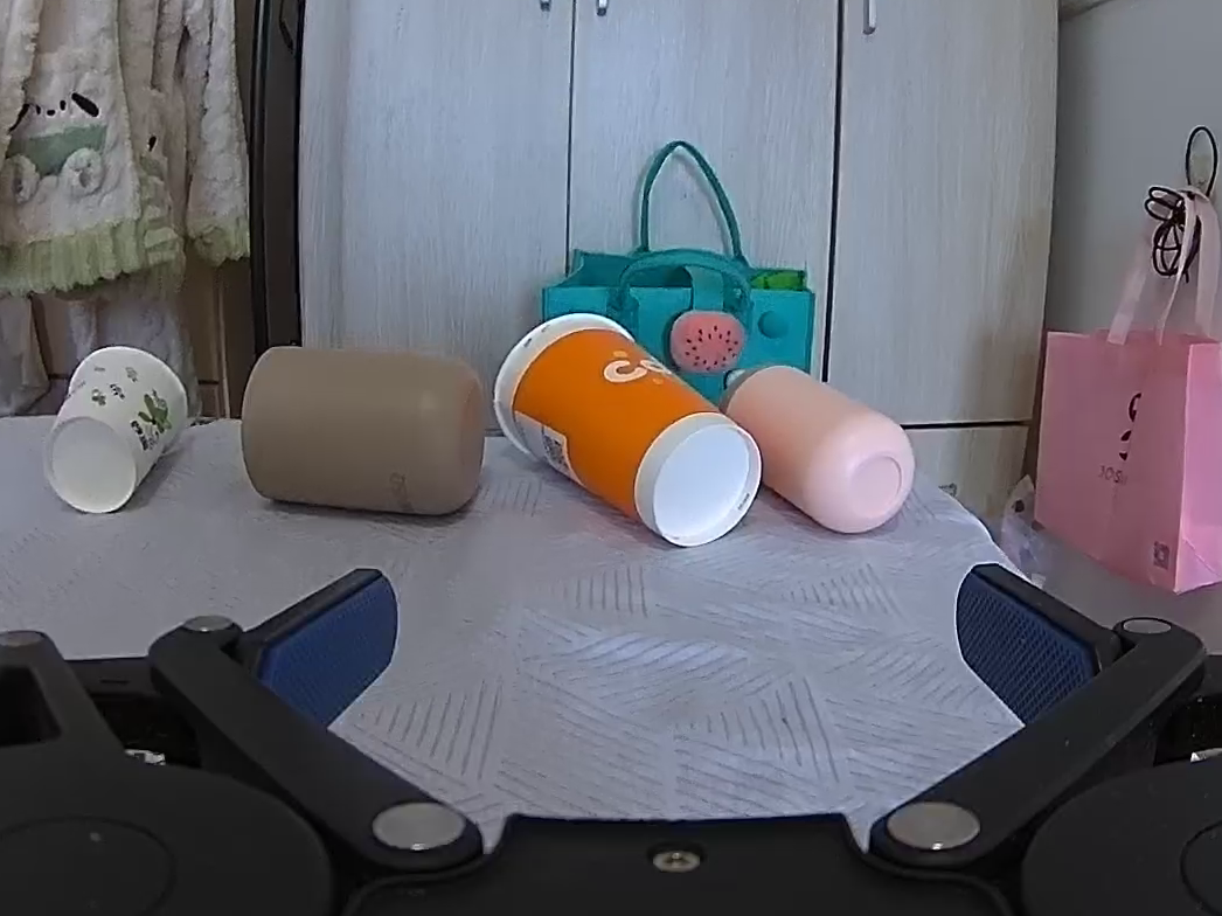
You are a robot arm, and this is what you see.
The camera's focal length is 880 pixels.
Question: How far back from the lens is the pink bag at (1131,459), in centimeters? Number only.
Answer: 86.3

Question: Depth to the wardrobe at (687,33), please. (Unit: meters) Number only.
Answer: 1.052

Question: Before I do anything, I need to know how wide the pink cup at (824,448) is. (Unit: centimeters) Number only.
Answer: 5.8

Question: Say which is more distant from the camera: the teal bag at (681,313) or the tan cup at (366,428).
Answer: teal bag

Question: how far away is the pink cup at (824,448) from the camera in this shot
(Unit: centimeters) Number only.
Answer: 39.3

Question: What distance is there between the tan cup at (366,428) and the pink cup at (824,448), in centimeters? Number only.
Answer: 20.6

